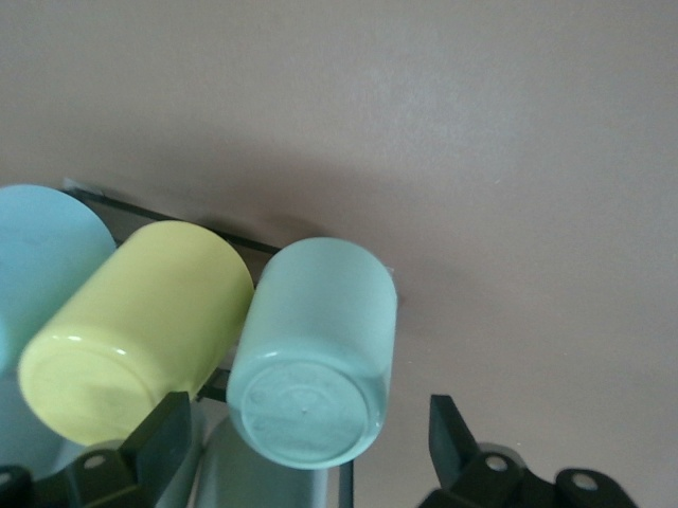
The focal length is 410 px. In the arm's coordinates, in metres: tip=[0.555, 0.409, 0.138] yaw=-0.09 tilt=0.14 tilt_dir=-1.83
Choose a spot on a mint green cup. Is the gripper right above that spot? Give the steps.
Mint green cup: at (319, 350)
Where the gripper would land: (314, 404)
Error right in the image ≈ 0.003 m
Error up in the image ≈ 0.031 m
Image right, in the arm's axes = (cos(yaw), sin(yaw)) = (cos(-0.09), sin(-0.09)) = (0.996, -0.090)
Image up, in the arm's axes = (-sin(yaw), cos(yaw)) = (0.090, 0.996)
Move = error right × image right + error up × image up = 0.003 × (0.996, -0.090) + 0.031 × (0.090, 0.996) = (0.006, 0.031) m
New position = tip + move = (0.555, 0.409) + (0.006, 0.031) = (0.561, 0.440) m
Length of the move = √(0.006² + 0.031²) = 0.032 m
Lined up (within 0.02 m)? 0.032 ≥ 0.02, so no
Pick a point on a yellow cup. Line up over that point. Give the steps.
Yellow cup: at (139, 339)
Where the gripper would land: (314, 404)
Error right in the image ≈ -0.057 m
Error up in the image ≈ 0.038 m
Image right, in the arm's axes = (cos(yaw), sin(yaw)) = (cos(-0.09), sin(-0.09)) = (0.996, -0.090)
Image up, in the arm's axes = (-sin(yaw), cos(yaw)) = (0.090, 0.996)
Move = error right × image right + error up × image up = -0.057 × (0.996, -0.090) + 0.038 × (0.090, 0.996) = (-0.053, 0.043) m
New position = tip + move = (0.555, 0.409) + (-0.053, 0.043) = (0.502, 0.452) m
Length of the move = √((-0.053)² + 0.043²) = 0.068 m
Lined up to begin with (within 0.02 m)? 0.068 ≥ 0.02, so no
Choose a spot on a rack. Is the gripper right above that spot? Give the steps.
Rack: at (252, 246)
Where the gripper would land: (314, 404)
Error right in the image ≈ -0.054 m
Error up in the image ≈ 0.033 m
Image right, in the arm's axes = (cos(yaw), sin(yaw)) = (cos(-0.09), sin(-0.09)) = (0.996, -0.090)
Image up, in the arm's axes = (-sin(yaw), cos(yaw)) = (0.090, 0.996)
Move = error right × image right + error up × image up = -0.054 × (0.996, -0.090) + 0.033 × (0.090, 0.996) = (-0.051, 0.038) m
New position = tip + move = (0.555, 0.409) + (-0.051, 0.038) = (0.504, 0.447) m
Length of the move = √((-0.051)² + 0.038²) = 0.064 m
Lined up (within 0.02 m)? 0.064 ≥ 0.02, so no
